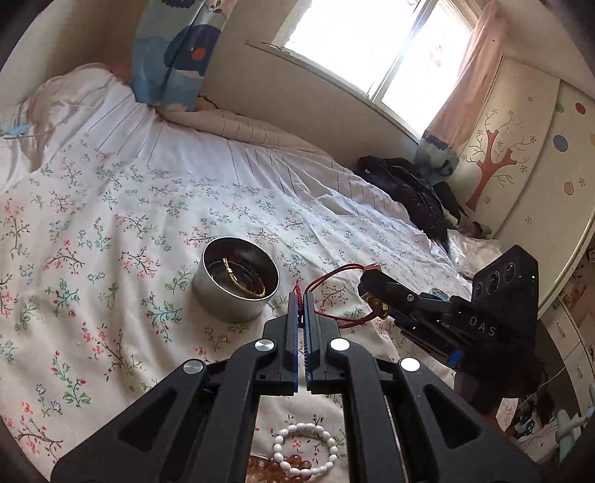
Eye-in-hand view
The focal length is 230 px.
depth at pixel column 334, row 218 - 60.5 centimetres.
measured distance pixel column 486, row 183 to pixel column 483, row 200 - 13.1 centimetres.
pixel column 486, row 183 depth - 119.6 centimetres.
pixel column 410, row 366 depth (from camera) - 6.2 centimetres.
